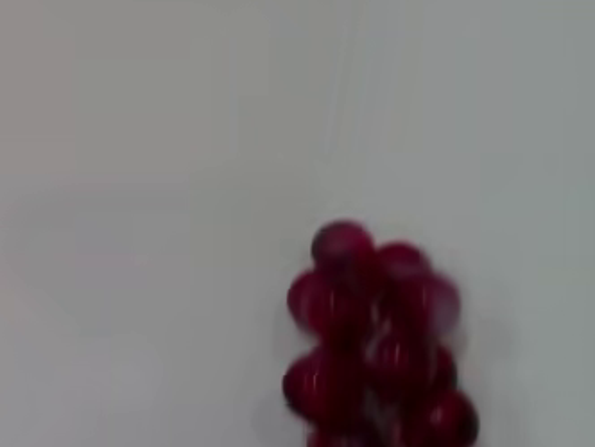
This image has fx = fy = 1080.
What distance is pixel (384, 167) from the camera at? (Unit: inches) 13.7 inches
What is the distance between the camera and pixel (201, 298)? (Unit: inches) 12.9 inches
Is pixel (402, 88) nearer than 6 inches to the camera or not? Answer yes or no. No
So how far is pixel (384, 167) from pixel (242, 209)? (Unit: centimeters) 4.7 centimeters
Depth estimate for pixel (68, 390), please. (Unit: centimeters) 31.3 centimeters
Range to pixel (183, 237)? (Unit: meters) 0.343 meters
